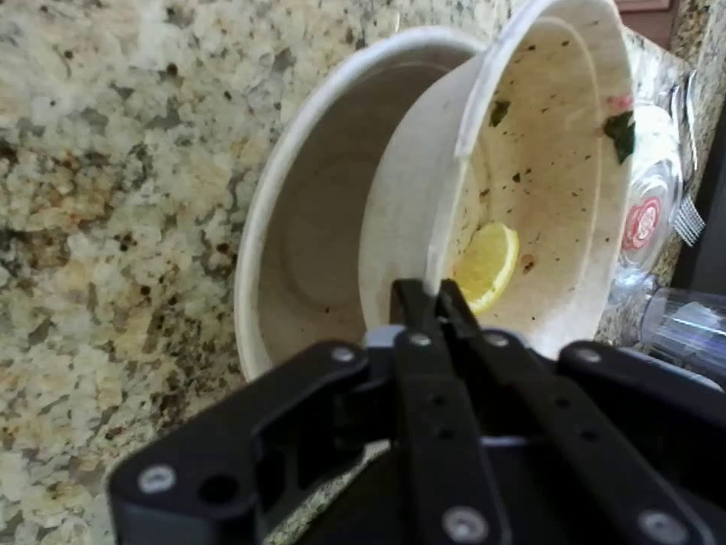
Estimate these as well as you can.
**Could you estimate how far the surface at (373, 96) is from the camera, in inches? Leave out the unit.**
10.6

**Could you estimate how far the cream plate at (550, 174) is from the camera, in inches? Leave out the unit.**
11.0

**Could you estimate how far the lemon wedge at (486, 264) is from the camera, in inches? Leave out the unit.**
10.7

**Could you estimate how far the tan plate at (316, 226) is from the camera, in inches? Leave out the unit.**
11.7

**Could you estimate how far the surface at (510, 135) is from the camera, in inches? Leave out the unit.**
10.9

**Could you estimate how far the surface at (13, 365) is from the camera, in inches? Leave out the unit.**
8.2

